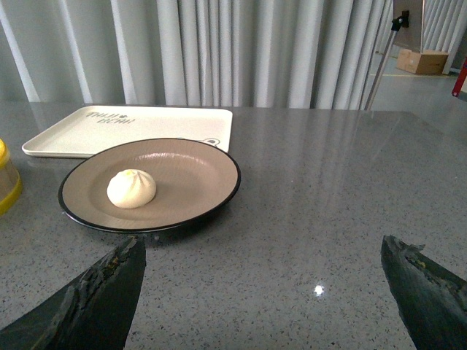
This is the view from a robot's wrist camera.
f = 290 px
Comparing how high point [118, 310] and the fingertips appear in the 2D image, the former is lower.
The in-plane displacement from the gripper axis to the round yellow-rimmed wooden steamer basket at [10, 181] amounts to 12.5 inches left and 5.2 inches down.
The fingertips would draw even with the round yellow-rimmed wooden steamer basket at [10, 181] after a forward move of 10.4 inches.
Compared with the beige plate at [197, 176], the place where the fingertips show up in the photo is lower.
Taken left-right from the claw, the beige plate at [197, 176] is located 2.4 inches left.
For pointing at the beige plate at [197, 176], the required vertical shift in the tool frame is down.
